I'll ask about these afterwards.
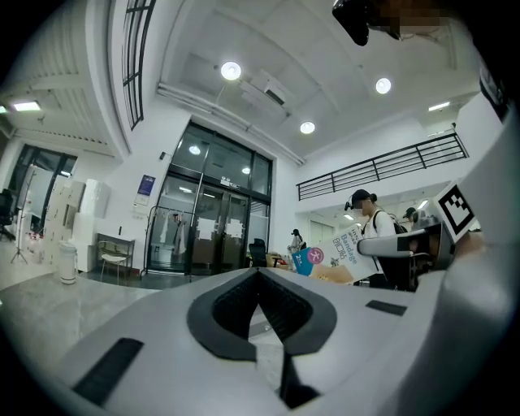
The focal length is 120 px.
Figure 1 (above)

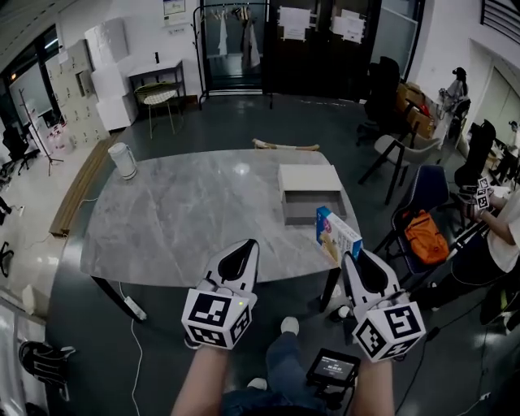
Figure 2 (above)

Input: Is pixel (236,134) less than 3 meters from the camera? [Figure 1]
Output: No
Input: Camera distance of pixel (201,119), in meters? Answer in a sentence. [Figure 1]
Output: I'd say 3.03 meters.
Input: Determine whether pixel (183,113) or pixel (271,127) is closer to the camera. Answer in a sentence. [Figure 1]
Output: The closer one is pixel (183,113).
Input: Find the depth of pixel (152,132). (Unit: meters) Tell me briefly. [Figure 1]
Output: 2.15 meters.
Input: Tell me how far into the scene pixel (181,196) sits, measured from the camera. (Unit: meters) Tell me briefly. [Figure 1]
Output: About 2.75 meters.
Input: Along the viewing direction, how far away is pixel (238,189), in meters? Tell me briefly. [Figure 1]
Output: Close to 3.65 meters.
